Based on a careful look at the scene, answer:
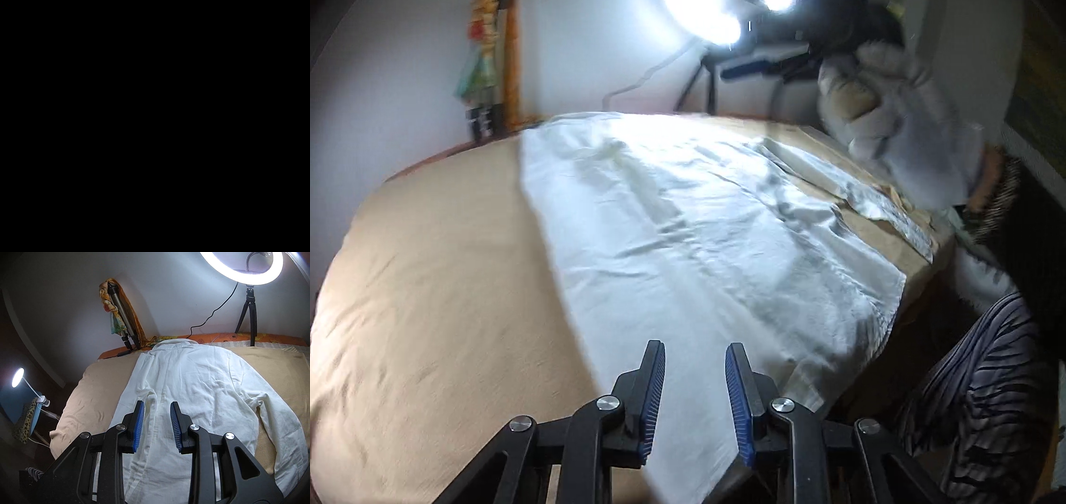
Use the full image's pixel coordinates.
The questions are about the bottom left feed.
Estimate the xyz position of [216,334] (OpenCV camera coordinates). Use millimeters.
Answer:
(246, -161, 414)

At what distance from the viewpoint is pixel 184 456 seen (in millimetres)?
181

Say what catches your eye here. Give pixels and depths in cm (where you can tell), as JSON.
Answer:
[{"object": "scarf", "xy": [118, 317], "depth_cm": 40.7}, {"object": "desk lamp", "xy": [18, 378]}, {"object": "small tripod", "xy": [252, 309]}, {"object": "beige cover", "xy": [90, 395], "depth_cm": 41.8}, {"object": "white long-sleeved shirt", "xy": [194, 391], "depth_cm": 27.4}]

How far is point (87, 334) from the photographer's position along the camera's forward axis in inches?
23.49

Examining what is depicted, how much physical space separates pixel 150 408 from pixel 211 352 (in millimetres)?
246

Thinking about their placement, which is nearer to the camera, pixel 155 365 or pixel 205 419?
pixel 205 419

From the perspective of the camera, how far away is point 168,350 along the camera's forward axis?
1.361 ft

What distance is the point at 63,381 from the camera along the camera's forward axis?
4.501ft

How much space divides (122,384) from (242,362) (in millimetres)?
386

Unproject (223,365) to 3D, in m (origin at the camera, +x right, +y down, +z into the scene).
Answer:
(0.186, -0.023, 0.286)

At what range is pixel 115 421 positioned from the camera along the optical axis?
28.9 cm

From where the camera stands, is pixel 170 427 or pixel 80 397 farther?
pixel 80 397

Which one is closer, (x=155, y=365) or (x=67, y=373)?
(x=155, y=365)

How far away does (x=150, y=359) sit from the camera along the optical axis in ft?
1.345

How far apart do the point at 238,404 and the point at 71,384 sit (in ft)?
5.672

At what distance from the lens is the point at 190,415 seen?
0.236 meters

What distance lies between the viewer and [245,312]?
0.280 metres

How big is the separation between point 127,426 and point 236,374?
289 mm
